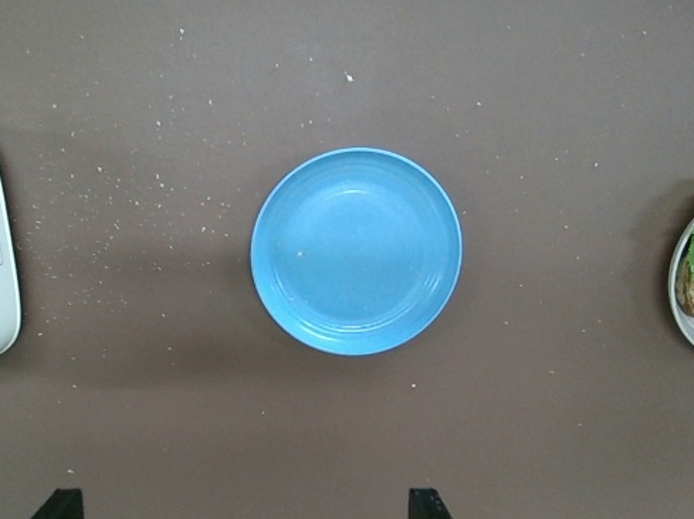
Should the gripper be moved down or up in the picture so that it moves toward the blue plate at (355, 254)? Up.
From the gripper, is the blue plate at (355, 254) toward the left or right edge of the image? Right.
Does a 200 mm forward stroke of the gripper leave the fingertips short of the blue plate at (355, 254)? Yes.
